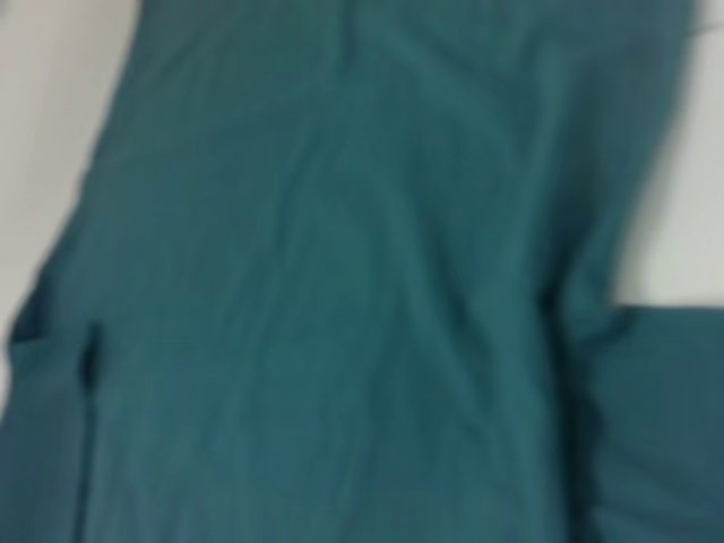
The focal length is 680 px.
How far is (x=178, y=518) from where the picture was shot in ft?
1.244

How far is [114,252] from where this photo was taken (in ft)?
1.779

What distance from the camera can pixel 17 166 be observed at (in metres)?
0.739

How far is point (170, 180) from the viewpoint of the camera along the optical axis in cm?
54.4

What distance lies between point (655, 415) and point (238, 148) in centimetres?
35.2

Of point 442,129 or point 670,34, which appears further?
point 442,129

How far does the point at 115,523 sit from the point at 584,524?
0.274 m

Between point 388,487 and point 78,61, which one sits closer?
point 388,487

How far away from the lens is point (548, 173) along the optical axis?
13.28 inches

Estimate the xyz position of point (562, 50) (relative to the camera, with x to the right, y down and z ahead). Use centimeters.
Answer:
(10.4, -12.0, 37.1)

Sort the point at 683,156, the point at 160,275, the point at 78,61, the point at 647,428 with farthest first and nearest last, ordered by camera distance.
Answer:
the point at 78,61
the point at 160,275
the point at 683,156
the point at 647,428

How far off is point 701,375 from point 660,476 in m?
0.042

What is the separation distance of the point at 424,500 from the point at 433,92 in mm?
238

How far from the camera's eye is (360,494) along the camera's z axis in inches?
12.65

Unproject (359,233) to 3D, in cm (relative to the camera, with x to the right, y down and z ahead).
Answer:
(-0.6, -2.3, 39.7)

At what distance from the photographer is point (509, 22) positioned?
0.405 metres

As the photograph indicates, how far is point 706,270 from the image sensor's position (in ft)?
0.920

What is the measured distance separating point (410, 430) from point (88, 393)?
0.263m

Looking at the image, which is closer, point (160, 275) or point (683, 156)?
point (683, 156)

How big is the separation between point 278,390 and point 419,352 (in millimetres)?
89

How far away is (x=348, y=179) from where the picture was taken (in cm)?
42.5

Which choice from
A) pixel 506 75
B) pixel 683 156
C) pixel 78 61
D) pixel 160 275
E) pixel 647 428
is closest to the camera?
pixel 647 428

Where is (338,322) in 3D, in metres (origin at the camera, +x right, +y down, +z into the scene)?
(-0.017, 0.027, 0.376)
